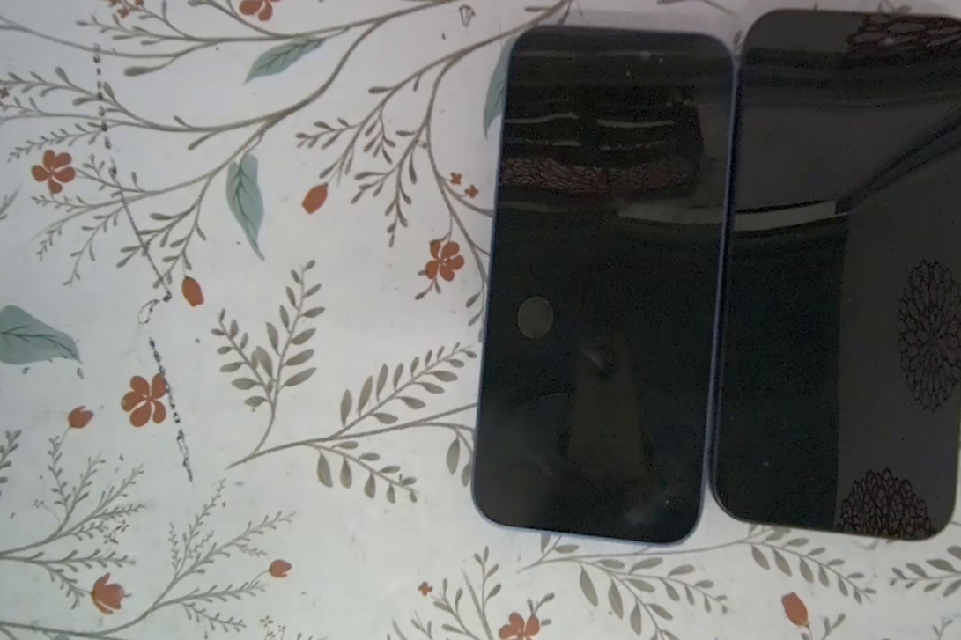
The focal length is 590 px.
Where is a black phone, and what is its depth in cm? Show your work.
Location: (611, 151)
Opposite edges: (583, 534), (622, 31)
Size in pixels = √((622 − 583)² + (534 − 31)²) = 505 px
True size ≈ 14.9 cm
Depth = focal length × true size / size in pixels = 590 × 14.9 / 505 = 17.4 cm
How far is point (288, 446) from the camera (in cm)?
19.5
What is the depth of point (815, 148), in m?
0.184
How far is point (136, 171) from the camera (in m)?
0.203
